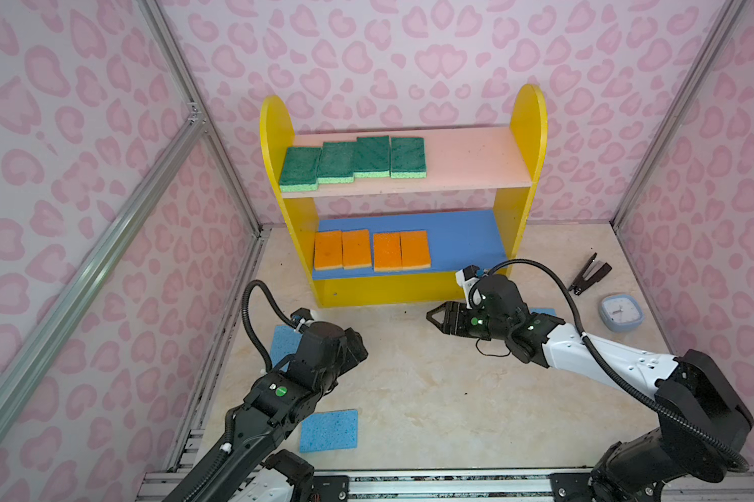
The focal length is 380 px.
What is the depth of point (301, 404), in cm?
53.8
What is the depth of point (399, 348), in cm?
95.9
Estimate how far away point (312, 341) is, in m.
0.578
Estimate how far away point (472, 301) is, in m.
0.736
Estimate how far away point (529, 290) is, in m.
1.072
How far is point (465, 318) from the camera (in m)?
0.749
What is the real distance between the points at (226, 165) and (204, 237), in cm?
21.2
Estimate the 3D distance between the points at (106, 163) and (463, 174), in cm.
66.3
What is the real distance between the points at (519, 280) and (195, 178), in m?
0.906
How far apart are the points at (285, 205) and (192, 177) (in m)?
0.377
